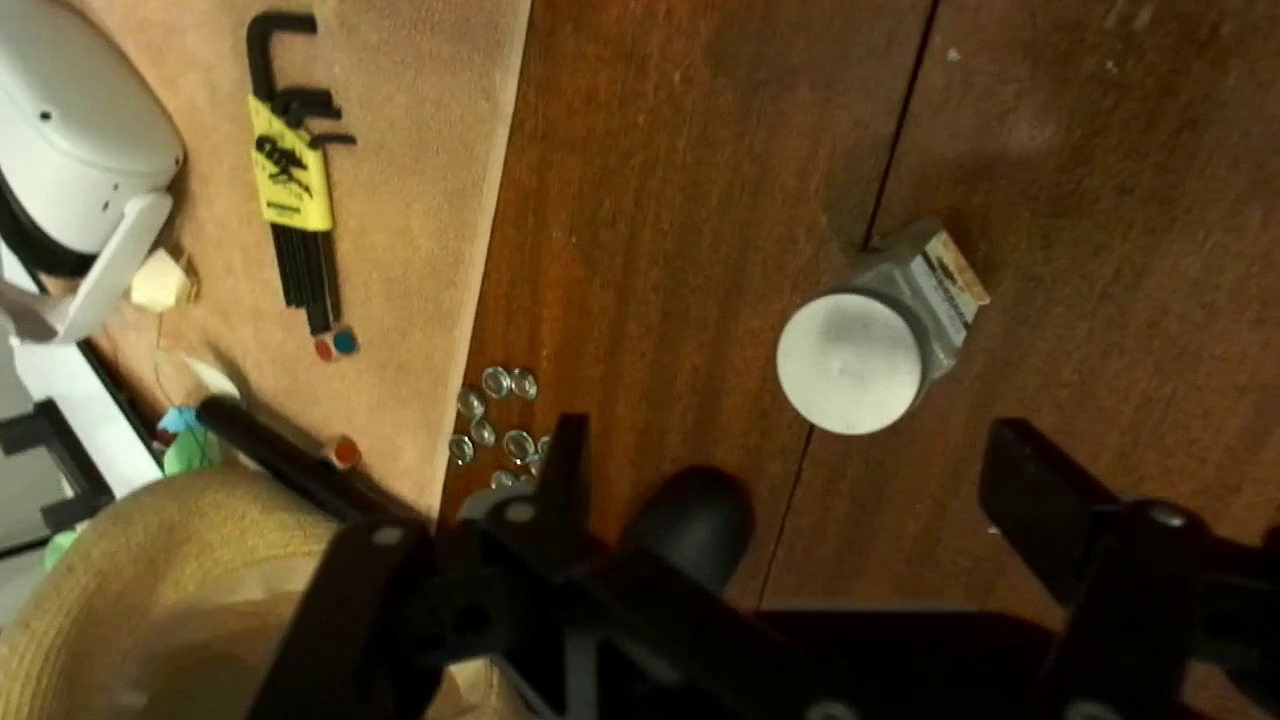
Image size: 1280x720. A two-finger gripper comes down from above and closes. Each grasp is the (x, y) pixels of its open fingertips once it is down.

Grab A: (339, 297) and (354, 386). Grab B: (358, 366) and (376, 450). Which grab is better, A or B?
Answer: A

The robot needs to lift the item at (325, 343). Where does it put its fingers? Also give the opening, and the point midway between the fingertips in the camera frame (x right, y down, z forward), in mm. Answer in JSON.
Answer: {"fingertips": [[331, 315], [358, 370]], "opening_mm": 39, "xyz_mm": [-196, -13, 480]}

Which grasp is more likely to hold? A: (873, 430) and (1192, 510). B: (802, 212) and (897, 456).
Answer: B

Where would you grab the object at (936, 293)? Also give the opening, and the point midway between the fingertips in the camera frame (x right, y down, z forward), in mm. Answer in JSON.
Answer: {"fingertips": [[784, 276], [971, 392]], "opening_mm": 67, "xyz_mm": [72, -10, 231]}

